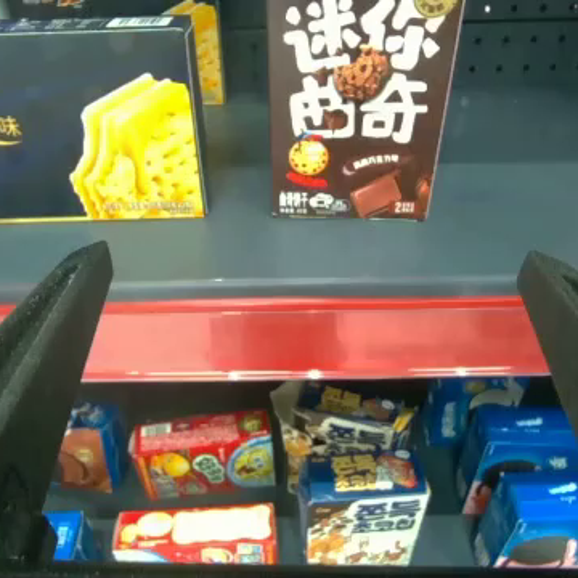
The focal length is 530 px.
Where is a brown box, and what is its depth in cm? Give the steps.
Pixel: (366, 105)
Opposite edges: (270, 110), (445, 110)
Apparent size = 445 - 270 = 175 px
Real size ≈ 8.7 cm
Distance from the camera = focal length * real size / apparent size = 530 * 8.7 / 175 = 26.3 cm
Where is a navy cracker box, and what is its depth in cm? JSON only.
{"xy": [34, 119], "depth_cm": 26.7}
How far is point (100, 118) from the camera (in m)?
0.268
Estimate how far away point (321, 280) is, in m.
0.253
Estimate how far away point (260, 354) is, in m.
0.252
